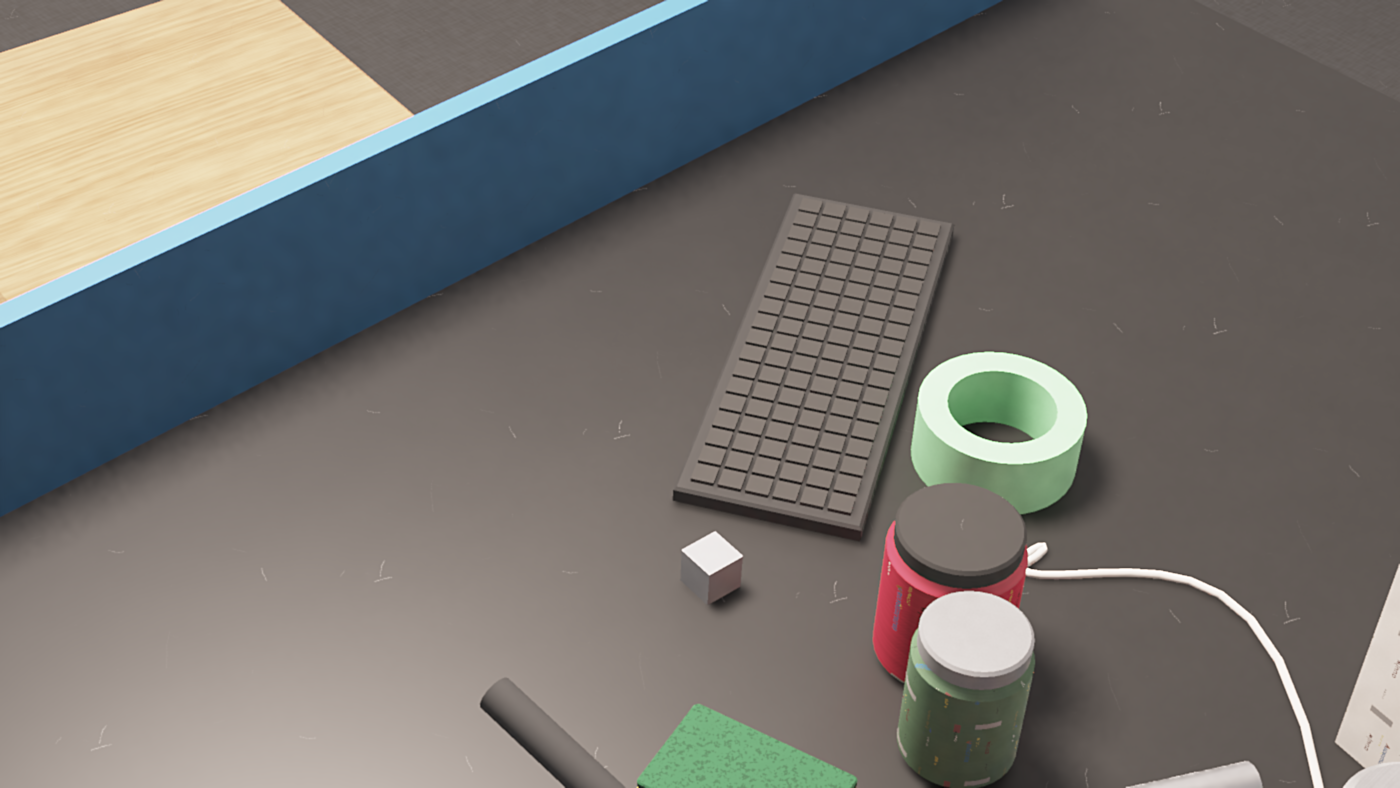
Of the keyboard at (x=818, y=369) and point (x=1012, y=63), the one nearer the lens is the keyboard at (x=818, y=369).
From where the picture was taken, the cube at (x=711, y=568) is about 1.39 meters away.
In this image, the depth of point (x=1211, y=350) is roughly 1.62 meters.
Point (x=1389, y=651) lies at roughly 1.27 meters from the camera.
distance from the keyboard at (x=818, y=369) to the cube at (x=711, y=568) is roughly 0.23 meters
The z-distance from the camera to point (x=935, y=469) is 1.48 meters.
